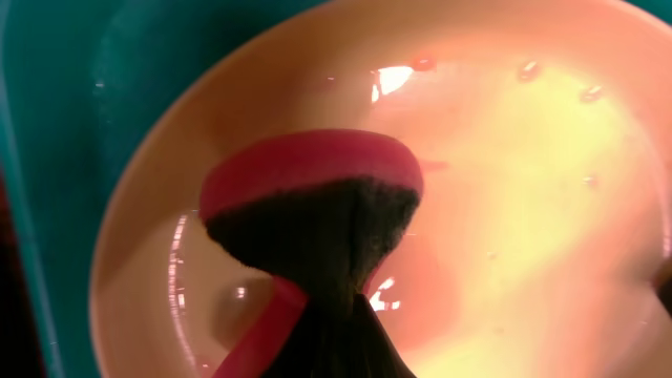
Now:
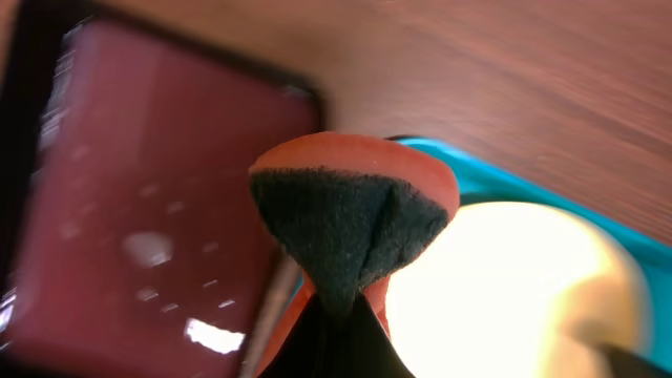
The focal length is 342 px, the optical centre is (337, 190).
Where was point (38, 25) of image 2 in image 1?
out of view
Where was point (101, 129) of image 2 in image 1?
out of view
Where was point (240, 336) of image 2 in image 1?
out of view
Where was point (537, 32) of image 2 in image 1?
out of view
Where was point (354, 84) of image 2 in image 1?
out of view
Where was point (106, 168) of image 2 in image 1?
out of view
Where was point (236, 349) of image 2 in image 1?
out of view
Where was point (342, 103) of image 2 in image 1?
out of view
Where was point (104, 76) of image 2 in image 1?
out of view
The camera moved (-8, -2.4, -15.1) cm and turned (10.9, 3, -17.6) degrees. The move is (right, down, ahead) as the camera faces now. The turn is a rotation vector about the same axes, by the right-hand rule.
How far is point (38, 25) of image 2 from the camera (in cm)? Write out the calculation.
Same point in image 1: out of view, so can't triangulate
Depth ≈ 22.6 cm
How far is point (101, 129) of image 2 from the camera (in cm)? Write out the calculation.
Same point in image 1: out of view, so can't triangulate
Depth ≈ 23.5 cm
